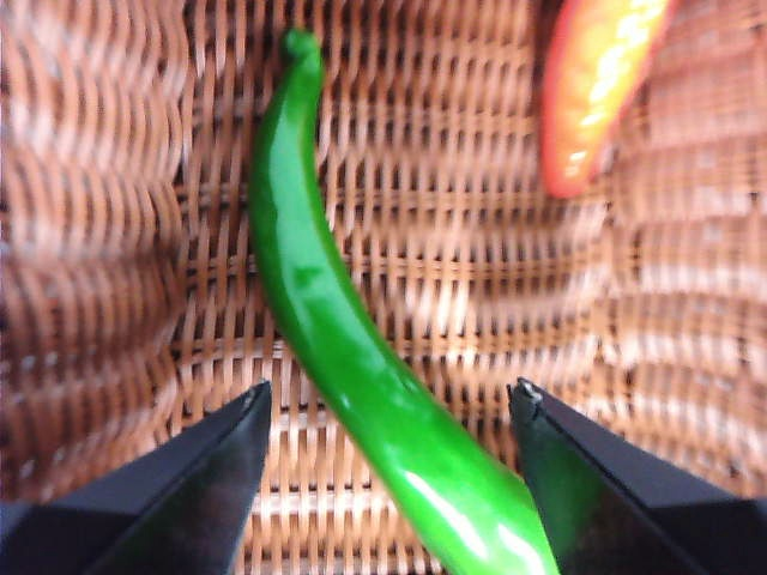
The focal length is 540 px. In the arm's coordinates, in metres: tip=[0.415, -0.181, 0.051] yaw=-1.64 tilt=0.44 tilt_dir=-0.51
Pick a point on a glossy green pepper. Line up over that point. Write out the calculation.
Glossy green pepper: at (361, 373)
Spot straight below the gripper: (391, 398)
Offset right in the picture ≈ -0.007 m
Offset up in the picture ≈ 0.006 m
Picture right, in the arm's axes = (cos(yaw), sin(yaw)) = (cos(-1.64), sin(-1.64)) = (-0.069, -0.998)
Picture up, in the arm's axes = (-sin(yaw), cos(yaw)) = (0.998, -0.069)
Move = offset right × picture right + offset up × picture up = -0.007 × (-0.069, -0.998) + 0.006 × (0.998, -0.069) = (0.006, 0.007) m
New position = tip + move = (0.415, -0.181) + (0.006, 0.007) = (0.421, -0.174) m
Length of the move = √(0.006² + 0.007²) = 0.009 m
Lined up before the move (within 0.02 m)? 0.009 < 0.02, so yes
